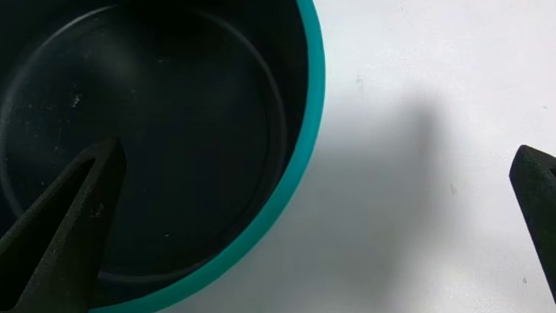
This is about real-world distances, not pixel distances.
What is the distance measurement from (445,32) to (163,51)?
11.4cm

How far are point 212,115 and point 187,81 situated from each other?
0.015 m

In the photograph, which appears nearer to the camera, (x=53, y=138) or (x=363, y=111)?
(x=53, y=138)

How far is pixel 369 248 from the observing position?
0.608 ft

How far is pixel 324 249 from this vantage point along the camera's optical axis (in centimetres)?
18.5

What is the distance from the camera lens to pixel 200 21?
0.189m

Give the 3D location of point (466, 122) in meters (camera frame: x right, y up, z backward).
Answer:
(0.074, 0.013, -0.200)

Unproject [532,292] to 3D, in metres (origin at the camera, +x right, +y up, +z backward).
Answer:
(0.093, -0.050, -0.182)

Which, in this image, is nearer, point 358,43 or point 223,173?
point 223,173

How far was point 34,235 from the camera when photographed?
0.309 feet

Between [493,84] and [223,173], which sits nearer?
[223,173]

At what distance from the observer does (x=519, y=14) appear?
0.214m

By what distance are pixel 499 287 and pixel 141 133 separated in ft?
0.465

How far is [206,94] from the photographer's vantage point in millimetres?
185

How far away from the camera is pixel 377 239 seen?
0.611 ft

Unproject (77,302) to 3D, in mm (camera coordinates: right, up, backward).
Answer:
(-39, -29, -97)

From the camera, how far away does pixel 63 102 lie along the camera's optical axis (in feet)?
0.592

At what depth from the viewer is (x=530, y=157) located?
0.121 meters

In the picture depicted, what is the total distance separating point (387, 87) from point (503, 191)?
2.36 inches

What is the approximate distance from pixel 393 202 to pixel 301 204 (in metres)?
0.035
